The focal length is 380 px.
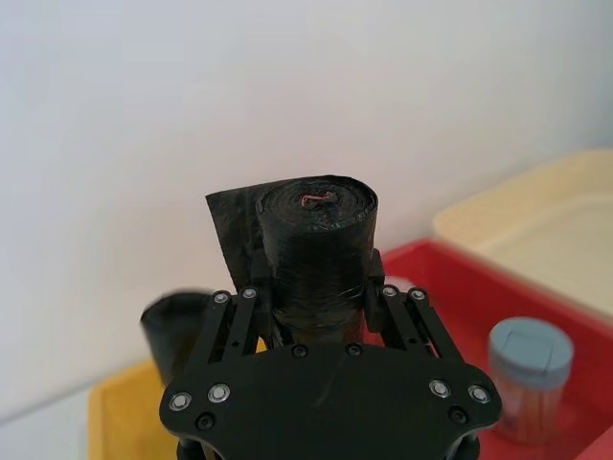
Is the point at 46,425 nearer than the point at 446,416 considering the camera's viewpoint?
No

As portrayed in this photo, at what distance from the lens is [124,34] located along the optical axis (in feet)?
0.989

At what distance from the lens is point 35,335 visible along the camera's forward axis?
1.166 feet

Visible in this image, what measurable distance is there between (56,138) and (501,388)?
39.0 centimetres

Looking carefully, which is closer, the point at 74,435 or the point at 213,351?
the point at 213,351

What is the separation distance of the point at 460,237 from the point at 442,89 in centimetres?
18.1

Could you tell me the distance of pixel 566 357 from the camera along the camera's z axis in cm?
23.2

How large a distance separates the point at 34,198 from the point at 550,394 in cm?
41.8

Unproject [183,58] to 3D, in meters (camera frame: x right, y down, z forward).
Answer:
(-0.108, -0.144, 0.327)

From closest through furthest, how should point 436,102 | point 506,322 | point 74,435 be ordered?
1. point 506,322
2. point 74,435
3. point 436,102

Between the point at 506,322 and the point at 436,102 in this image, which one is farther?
the point at 436,102

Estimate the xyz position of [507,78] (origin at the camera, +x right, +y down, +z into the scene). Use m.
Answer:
(0.268, -0.196, 0.503)

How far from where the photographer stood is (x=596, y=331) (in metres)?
0.261

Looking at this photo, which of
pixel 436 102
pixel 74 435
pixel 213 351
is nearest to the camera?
pixel 213 351

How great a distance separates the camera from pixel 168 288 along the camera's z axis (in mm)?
406

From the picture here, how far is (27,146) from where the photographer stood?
11.95 inches

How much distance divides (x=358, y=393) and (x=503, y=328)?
207mm

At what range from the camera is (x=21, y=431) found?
34.9cm

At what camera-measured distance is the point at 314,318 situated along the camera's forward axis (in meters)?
0.156

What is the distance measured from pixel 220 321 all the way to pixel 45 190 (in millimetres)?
270

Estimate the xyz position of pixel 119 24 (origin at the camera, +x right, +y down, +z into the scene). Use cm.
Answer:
(-15.0, -15.9, 29.8)

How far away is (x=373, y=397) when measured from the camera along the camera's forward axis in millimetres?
98

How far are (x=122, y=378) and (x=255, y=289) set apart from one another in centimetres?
21.2
